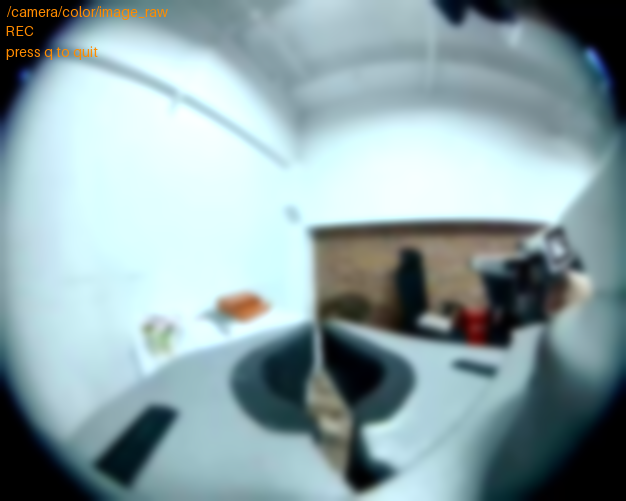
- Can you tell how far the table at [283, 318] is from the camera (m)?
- From the viewpoint of this photo, the table at [283, 318] is 0.85 metres away.
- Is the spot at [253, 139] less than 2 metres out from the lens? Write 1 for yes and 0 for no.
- 1
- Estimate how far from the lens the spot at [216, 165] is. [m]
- The spot at [216, 165] sits 0.85 metres from the camera.
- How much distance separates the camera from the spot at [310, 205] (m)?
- The z-distance from the camera to the spot at [310, 205] is 1.66 metres.
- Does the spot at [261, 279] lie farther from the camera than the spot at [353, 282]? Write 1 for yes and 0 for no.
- 0
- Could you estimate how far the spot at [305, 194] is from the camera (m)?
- Looking through the camera, the spot at [305, 194] is about 1.68 metres away.
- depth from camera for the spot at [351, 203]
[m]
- The distance between the lens and the spot at [351, 203] is 1.46 metres.
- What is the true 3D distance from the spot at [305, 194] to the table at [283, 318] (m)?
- The straight-line distance between the spot at [305, 194] and the table at [283, 318] is 1.35 metres.
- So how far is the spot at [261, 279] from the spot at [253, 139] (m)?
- From the spot at [261, 279] to the spot at [253, 139] it is 1.27 metres.
